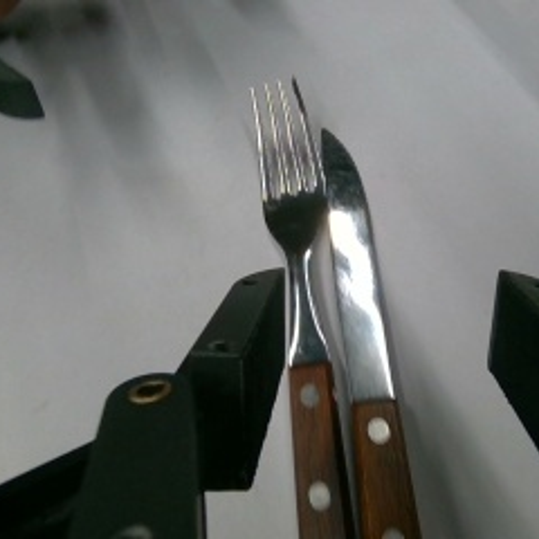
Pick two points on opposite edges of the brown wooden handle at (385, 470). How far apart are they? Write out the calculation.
Actual size ≈ 1.4 cm
Edges: (355, 473), (407, 468)
Apparent size = √((407 - 355)² + (473 - 468)²) = 52 px
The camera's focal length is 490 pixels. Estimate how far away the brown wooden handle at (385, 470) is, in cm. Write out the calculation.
Distance = focal length × actual size / apparent size = 490 × 1.4 / 52 = 13.2 cm
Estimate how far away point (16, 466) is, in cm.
15.5
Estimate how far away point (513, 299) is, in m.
0.091
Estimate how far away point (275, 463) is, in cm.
14.3
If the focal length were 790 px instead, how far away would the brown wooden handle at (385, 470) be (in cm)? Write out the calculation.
Distance = focal length × actual size / apparent size = 790 × 1.4 / 52 = 21.3 cm
